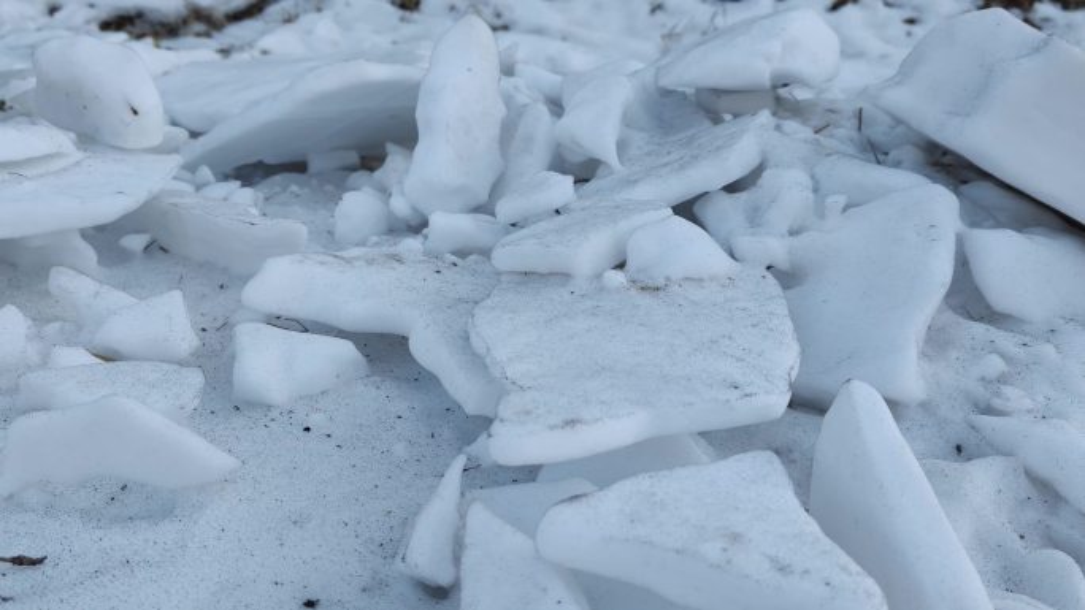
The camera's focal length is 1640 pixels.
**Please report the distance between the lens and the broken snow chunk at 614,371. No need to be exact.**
Depth: 1.4 meters.

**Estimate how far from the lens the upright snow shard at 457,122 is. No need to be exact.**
1.8 meters, roughly.

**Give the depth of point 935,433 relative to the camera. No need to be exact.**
About 1.5 meters.

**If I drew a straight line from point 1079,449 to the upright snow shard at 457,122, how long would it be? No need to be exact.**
~0.7 meters

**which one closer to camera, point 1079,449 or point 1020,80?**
Closer: point 1079,449

